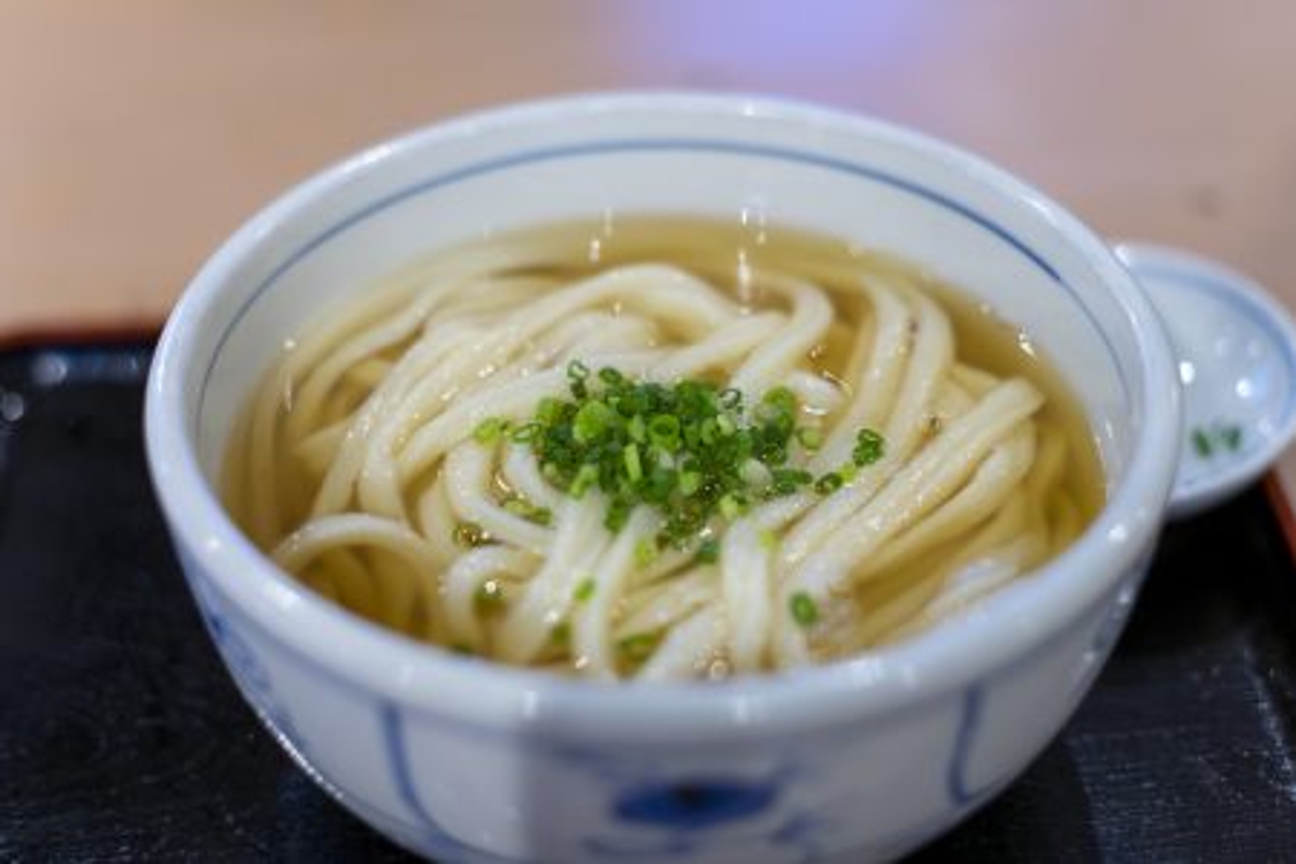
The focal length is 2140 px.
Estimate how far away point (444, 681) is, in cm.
34.6
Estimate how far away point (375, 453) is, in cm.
46.1
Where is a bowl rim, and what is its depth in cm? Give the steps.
Location: (663, 707)
Edges: (162, 499), (1164, 508)
Apparent span = √((1164 - 162)² + (508 - 499)²) = 1002 px
Real span ≈ 16.5 cm
Depth = focal length × real span / apparent span = 2140 × 16.5 / 1002 = 35.2 cm
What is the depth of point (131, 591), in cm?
49.3
